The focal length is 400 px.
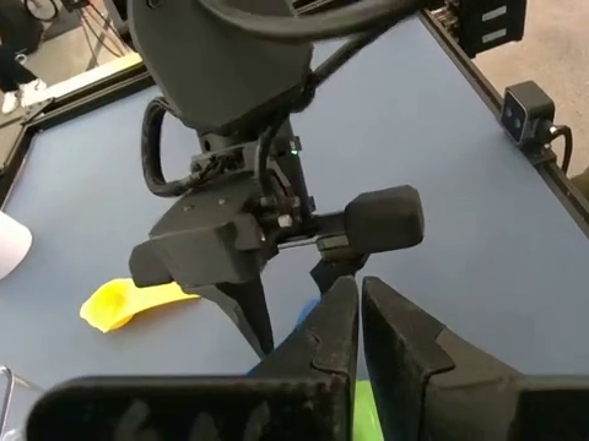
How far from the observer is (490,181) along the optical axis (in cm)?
37.8

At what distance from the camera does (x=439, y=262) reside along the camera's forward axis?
34.3cm

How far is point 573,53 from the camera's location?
60.06 inches

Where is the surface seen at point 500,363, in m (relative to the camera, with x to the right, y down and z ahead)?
(0.031, 0.022, 0.058)

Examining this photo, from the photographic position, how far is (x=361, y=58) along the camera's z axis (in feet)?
1.945

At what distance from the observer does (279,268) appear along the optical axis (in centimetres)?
40.3

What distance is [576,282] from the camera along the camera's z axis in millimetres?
285

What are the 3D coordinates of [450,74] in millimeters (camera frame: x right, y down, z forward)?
(203, -190, 502)

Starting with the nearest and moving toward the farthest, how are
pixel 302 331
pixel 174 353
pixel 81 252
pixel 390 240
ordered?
pixel 302 331
pixel 390 240
pixel 174 353
pixel 81 252

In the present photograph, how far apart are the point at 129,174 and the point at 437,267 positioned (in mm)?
475

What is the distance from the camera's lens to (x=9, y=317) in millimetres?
509

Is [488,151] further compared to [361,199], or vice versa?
[488,151]

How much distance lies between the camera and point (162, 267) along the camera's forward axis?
23.6cm

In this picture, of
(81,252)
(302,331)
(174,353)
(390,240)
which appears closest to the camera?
(302,331)

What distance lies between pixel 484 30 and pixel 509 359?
0.699 meters

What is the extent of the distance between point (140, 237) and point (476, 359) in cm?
50.7

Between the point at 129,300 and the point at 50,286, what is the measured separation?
166 millimetres

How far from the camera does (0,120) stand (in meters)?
3.499

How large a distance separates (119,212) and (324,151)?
0.971ft

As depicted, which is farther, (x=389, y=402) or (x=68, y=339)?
(x=68, y=339)

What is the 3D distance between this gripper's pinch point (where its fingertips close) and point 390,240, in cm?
9.3

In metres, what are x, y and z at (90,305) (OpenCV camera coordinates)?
(-0.215, 0.090, 0.432)

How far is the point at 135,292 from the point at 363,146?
0.302 meters

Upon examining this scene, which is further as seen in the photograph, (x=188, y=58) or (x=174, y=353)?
(x=174, y=353)

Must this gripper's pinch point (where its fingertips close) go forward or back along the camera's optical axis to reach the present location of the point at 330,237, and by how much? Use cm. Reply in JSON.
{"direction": "forward", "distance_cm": 10.4}

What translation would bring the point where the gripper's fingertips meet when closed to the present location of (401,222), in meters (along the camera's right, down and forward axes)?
(0.035, -0.019, 0.082)

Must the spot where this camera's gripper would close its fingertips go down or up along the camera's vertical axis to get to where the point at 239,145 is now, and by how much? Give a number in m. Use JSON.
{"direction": "up", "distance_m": 0.058}
